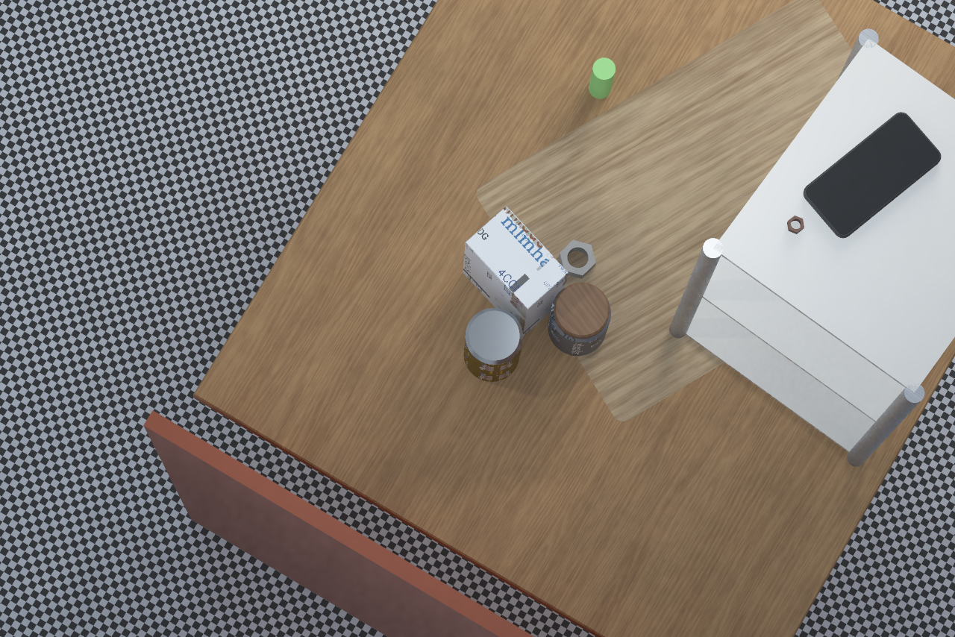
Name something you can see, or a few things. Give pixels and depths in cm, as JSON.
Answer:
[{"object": "box", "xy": [513, 269], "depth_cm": 368.7}, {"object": "phone", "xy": [871, 174], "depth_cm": 341.7}]

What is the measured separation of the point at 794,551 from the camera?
12.479 feet

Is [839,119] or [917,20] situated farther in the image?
[917,20]

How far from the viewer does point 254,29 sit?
181.79 inches

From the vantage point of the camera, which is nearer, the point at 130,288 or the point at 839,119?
the point at 839,119

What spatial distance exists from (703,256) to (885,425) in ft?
0.988

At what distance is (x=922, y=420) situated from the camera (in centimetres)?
453.0

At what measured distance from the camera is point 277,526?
12.789 ft

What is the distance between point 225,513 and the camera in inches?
161.99

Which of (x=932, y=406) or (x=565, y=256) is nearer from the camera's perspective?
(x=565, y=256)

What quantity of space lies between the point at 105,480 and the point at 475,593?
20.94 inches

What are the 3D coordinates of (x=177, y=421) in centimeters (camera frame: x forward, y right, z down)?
(450.9, -41.4, 14.2)

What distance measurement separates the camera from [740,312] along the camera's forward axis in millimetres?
3622

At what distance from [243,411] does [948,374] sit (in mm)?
1177

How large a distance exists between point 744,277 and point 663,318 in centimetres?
24.1

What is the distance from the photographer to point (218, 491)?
390.1 cm

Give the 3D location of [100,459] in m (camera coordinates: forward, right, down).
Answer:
(4.496, -0.519, 0.195)

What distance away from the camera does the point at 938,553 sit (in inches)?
176.97
